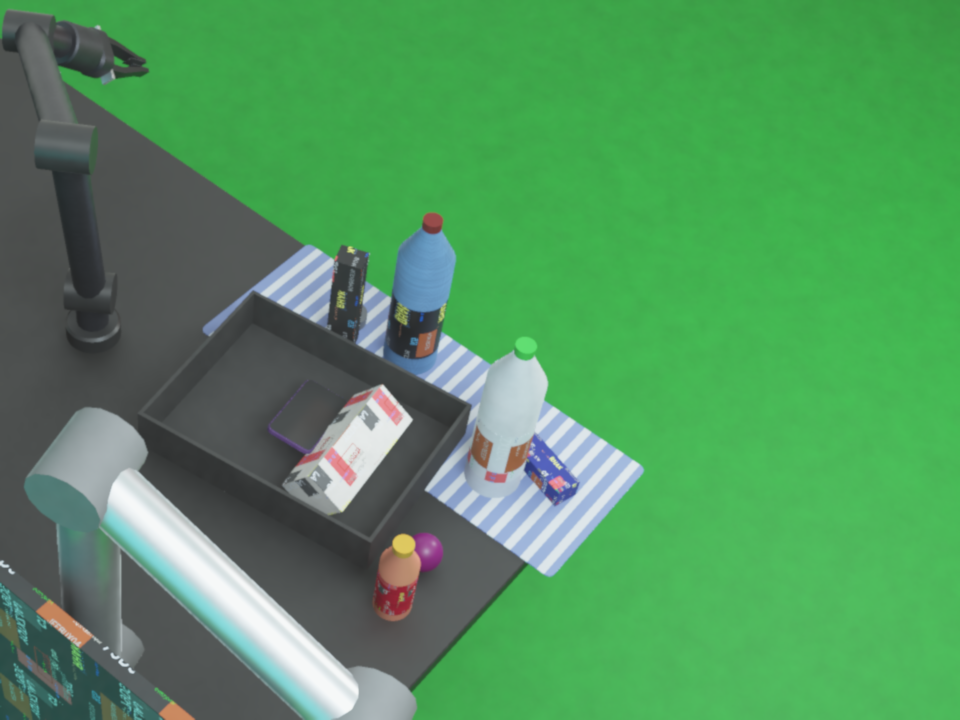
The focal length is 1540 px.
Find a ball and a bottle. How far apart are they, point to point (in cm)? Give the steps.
Ball: at (428, 551), depth: about 220.1 cm
Bottle: at (396, 579), depth: about 209.7 cm
Difference across the image: about 4.7 cm
Depth difference = 220.1 - 209.7 = 10.4 cm
Total distance = sqrt(difference across the image^2 + depth difference^2) = sqrt(4.7^2 + 10.4^2) = 11.4 cm
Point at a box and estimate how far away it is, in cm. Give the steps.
Position in the image: (348, 451)
Edge pixels: (307, 503), (392, 397)
Span in pixels = sqrt((392 - 307)^2 + (503 - 397)^2) = 136 px
Real span: about 21.1 cm
Depth = focal length * real span / span in pixels = 1540 * 21.1 / 136 = 238.9 cm
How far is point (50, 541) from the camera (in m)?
2.182
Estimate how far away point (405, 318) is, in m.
2.369
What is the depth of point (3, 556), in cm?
215.6
